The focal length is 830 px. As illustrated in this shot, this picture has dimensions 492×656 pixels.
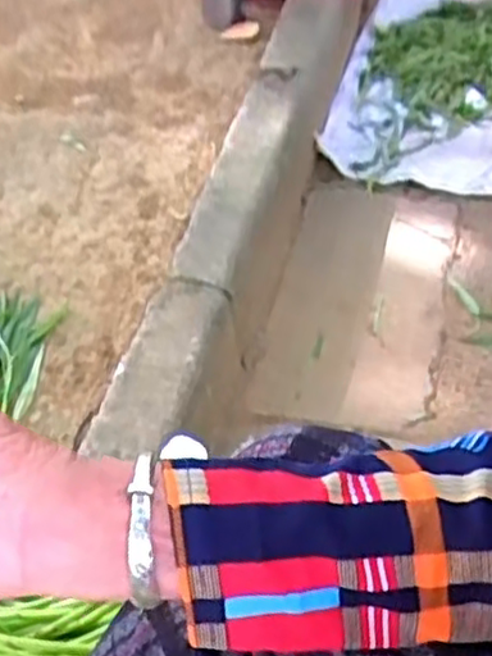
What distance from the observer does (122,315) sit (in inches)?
39.02

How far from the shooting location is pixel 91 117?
1321mm

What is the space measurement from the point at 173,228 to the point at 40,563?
855 mm

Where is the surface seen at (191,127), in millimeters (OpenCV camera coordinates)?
(-75, -284, 1287)

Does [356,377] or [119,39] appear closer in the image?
[356,377]

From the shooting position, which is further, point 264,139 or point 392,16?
point 392,16

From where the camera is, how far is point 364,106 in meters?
1.46

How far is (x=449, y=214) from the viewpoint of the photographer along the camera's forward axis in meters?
1.26

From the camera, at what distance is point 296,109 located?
4.168 feet

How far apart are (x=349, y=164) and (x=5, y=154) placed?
1.662 ft

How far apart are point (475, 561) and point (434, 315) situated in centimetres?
83.9

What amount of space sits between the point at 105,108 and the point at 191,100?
12.8 cm

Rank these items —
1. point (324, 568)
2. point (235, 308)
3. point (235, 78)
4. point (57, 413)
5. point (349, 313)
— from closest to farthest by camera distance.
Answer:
point (324, 568)
point (57, 413)
point (235, 308)
point (349, 313)
point (235, 78)

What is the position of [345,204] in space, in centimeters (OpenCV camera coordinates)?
(15.2, -18.1, 129.2)

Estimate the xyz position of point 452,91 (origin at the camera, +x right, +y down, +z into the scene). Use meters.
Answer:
(0.355, -0.394, 1.474)

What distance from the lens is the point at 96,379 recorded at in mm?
924

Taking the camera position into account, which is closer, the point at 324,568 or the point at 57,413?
the point at 324,568

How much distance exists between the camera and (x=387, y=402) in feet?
3.26

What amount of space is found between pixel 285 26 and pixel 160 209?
1.479 feet

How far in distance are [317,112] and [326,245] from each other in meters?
0.26

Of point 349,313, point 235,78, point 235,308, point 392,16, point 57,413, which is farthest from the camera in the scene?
point 392,16

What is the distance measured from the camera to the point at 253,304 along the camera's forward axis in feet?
3.50

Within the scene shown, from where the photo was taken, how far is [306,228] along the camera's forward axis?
1.22 meters
